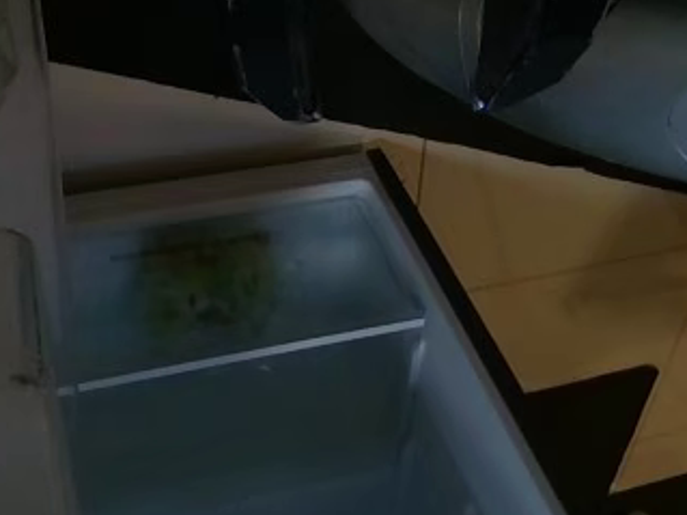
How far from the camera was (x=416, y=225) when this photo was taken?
94.4cm

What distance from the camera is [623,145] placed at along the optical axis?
372 mm

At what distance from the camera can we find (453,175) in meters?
1.146

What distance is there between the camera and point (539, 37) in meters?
0.087

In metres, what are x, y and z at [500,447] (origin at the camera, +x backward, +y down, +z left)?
(-0.758, 0.164, -0.136)

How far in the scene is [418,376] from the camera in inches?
36.29

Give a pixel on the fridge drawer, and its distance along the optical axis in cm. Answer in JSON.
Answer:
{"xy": [253, 317], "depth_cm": 87.1}

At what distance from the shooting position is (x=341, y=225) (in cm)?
100.8

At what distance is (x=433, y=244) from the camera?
919 mm

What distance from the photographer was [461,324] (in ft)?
2.701

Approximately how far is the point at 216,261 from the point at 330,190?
15.7 cm

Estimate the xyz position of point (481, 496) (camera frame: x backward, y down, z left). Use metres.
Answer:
(-0.807, 0.220, -0.127)

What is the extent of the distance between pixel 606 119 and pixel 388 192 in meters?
0.620
